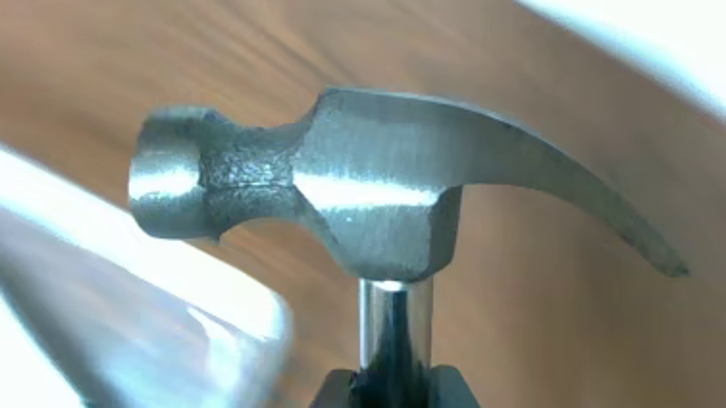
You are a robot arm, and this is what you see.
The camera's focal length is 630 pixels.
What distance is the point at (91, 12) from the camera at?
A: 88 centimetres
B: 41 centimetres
B

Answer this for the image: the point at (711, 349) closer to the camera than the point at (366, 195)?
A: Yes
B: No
B

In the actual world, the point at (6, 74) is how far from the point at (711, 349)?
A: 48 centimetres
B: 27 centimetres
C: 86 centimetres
A

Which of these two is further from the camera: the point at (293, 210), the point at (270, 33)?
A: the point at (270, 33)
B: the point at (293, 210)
A

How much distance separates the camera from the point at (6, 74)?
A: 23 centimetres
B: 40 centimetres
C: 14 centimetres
B

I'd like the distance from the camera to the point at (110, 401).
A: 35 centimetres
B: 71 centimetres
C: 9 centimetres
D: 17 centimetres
A

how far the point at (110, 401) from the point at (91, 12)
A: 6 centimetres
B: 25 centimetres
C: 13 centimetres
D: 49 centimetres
B

